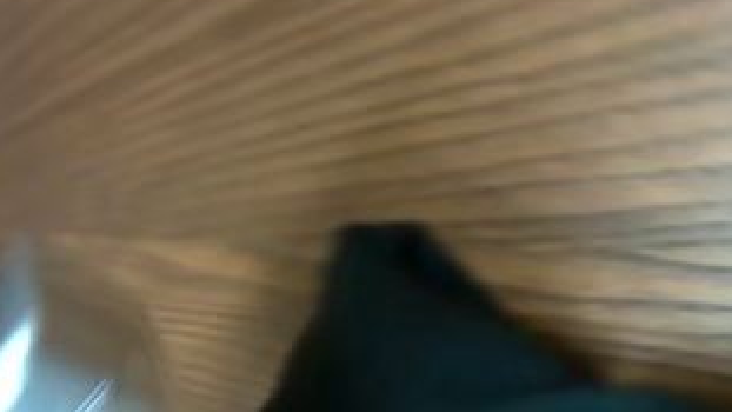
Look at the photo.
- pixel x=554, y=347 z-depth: 0.20 metres
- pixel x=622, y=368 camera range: 0.18 metres
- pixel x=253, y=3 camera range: 0.28 metres
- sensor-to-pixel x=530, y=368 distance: 0.19 metres
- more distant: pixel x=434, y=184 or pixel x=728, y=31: pixel x=434, y=184
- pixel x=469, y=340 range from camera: 0.21 metres
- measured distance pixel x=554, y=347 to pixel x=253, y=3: 0.16 metres
